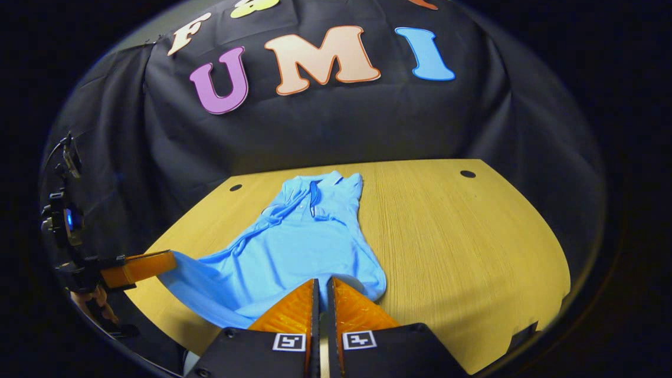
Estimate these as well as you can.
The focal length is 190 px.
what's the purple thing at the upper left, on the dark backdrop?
a letter U
depth from camera for the table at (462, 260)
Give it in mm.
243
Please tell me the depth of the light blue polo shirt at (298, 243) as seen from the camera. Give it in mm.
352
How far is point (347, 133) from where the picture was taken in mm?
641
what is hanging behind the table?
A black cloth with colorful letters on it is behind the table.
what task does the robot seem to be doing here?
folding a garment
